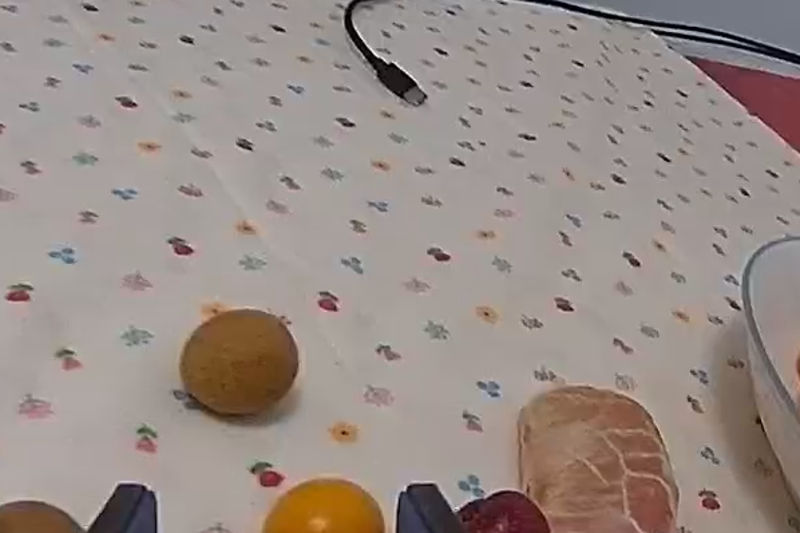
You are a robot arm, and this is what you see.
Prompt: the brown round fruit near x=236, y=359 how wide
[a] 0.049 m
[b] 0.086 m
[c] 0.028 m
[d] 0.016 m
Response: [c]

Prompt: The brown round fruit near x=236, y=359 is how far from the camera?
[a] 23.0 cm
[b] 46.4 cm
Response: [a]

